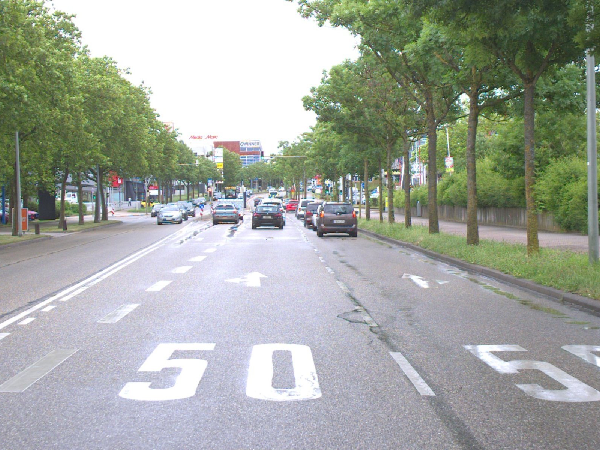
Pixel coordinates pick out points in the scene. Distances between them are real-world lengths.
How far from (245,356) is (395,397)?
267 cm

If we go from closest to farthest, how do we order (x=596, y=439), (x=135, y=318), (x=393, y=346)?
(x=596, y=439), (x=393, y=346), (x=135, y=318)

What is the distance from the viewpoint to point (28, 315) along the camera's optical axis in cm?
1691

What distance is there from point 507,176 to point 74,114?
21333 mm

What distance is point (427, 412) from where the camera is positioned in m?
9.35

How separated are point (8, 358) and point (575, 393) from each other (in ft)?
18.1

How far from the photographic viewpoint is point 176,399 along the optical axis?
9.73m

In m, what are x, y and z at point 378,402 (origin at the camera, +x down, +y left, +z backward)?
(1.35, -0.60, -9.85)

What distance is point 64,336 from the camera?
14.4 meters

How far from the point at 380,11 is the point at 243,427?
30.0m

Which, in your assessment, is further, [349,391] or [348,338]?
[348,338]

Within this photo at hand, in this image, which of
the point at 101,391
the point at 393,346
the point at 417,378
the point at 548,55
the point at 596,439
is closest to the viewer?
the point at 596,439

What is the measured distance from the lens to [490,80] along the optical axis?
1369 inches

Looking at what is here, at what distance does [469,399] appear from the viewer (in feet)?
33.3

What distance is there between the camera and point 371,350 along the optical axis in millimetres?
13247

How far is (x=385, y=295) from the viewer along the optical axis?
69.9 feet

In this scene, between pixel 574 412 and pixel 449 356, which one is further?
pixel 449 356

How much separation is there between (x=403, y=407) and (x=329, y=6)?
35434 mm

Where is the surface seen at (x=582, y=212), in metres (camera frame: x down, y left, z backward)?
(-0.46, -10.45, -47.58)

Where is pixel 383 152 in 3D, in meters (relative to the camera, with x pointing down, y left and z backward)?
(-3.97, -4.58, -71.06)

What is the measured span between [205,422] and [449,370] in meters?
3.68

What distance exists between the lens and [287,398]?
9.80 meters

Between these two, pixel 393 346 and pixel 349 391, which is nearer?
pixel 349 391
